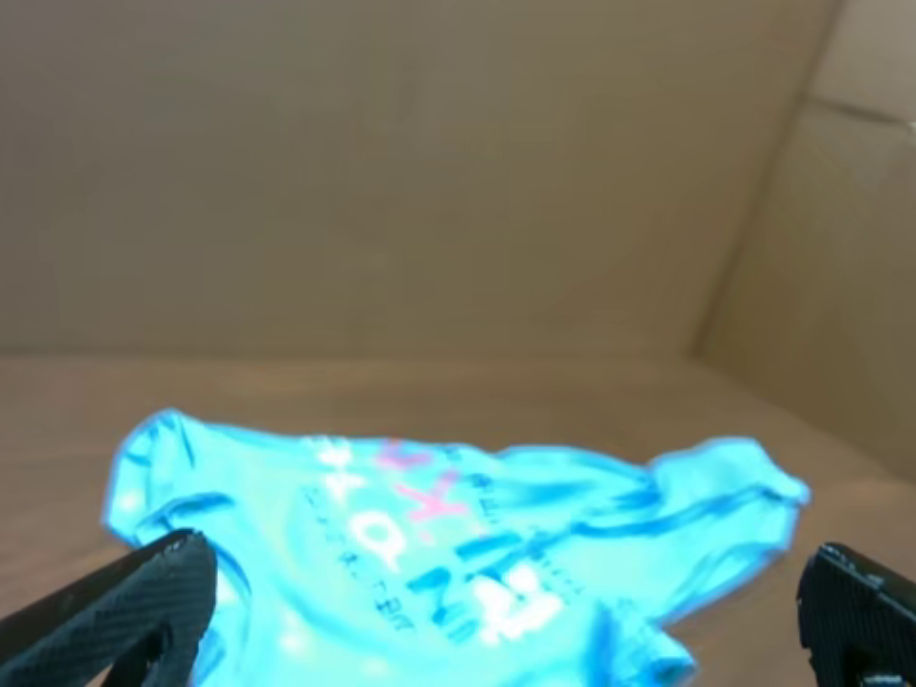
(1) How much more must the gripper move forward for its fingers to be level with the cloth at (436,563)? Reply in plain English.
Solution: Measured along the approach axis, the fingertips are short of the cloth at (436,563) by 25.2 centimetres.
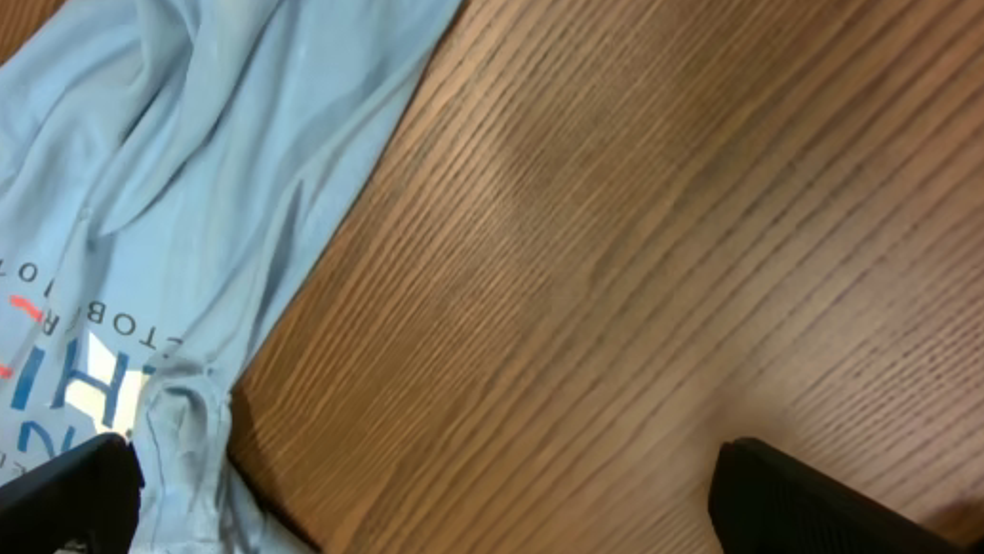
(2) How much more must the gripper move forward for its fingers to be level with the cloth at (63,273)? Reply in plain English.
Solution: Measured along the approach axis, the fingertips are short of the cloth at (63,273) by 22.7 centimetres.
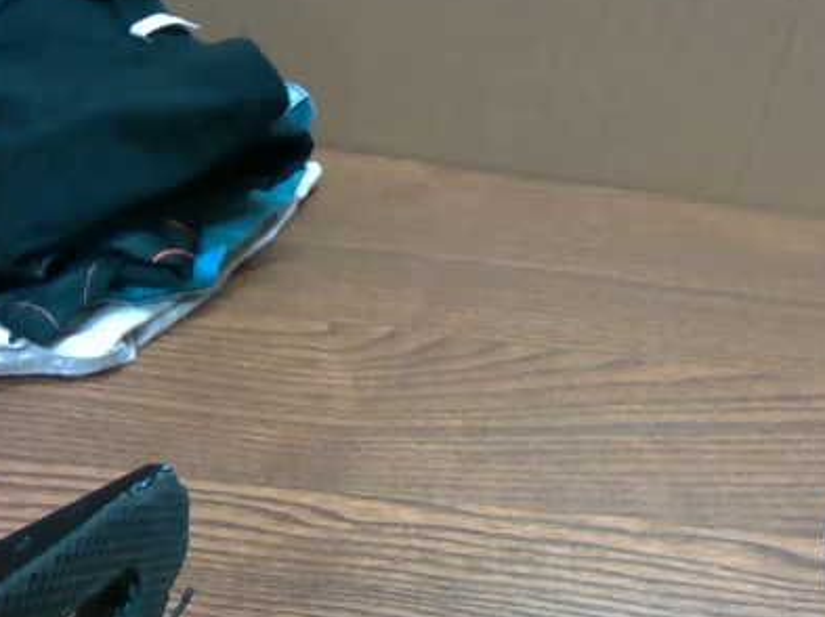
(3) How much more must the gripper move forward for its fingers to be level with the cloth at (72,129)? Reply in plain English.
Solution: Measured along the approach axis, the fingertips are short of the cloth at (72,129) by 23.1 centimetres.
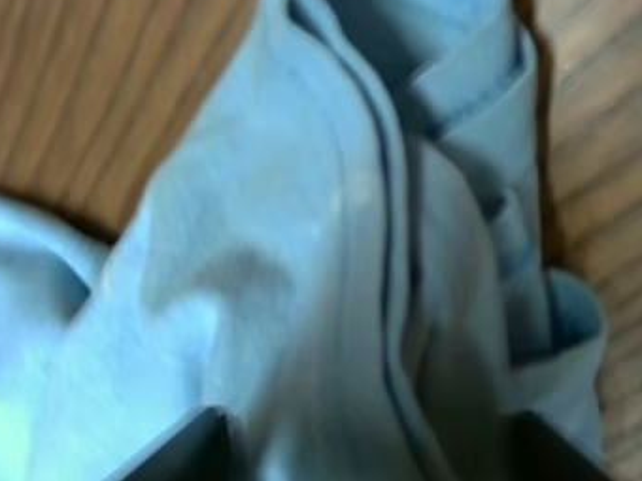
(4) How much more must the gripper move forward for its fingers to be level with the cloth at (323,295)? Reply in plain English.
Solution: Measured along the approach axis, the fingertips are short of the cloth at (323,295) by 0.7 centimetres.
